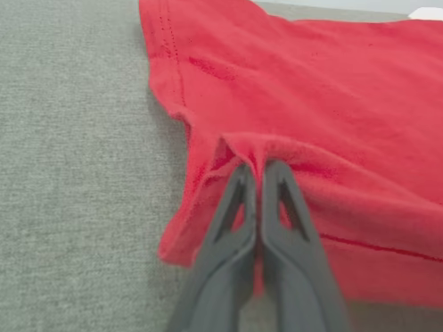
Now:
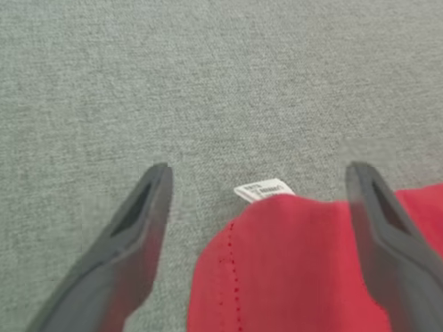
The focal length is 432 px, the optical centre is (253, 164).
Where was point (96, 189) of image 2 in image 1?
[86, 52]
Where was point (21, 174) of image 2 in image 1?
[50, 44]
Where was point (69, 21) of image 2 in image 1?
[92, 4]
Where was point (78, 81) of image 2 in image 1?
[90, 21]
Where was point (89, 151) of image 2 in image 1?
[87, 41]
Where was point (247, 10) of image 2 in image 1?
hidden
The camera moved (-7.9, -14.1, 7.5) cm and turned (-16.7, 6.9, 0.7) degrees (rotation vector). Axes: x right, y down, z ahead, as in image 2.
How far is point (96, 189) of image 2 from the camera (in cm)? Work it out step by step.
Same point in image 1: (86, 52)
Lens distortion: small
Corrected for the turn = (86, 52) rotated by (16.7, -6.9, -0.7) degrees = (-8, -108)
Disparity in y = -108 − 189 = -297 px
Pixels from centre = -108 − 164 = -272 px
Depth = (focal length × move down − pixels from centre × move ahead) / disparity = (432 × (-14.1) − (-272) × 7.5) / (-297) = (-6091.2 − (-2040)) / (-297) = -4051.2 / (-297) = 13.6 cm
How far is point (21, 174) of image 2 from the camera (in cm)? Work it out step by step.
Same point in image 1: (50, 44)
Lens distortion: small
Corrected for the turn = (50, 44) rotated by (16.7, -6.9, -0.7) degrees = (-57, -121)
Disparity in y = -121 − 174 = -295 px
Pixels from centre = -121 − 164 = -285 px
Depth = (focal length × move down − pixels from centre × move ahead) / disparity = (432 × (-14.1) − (-285) × 7.5) / (-295) = (-6091.2 − (-2137.5)) / (-295) = -3953.7 / (-295) = 13.4 cm
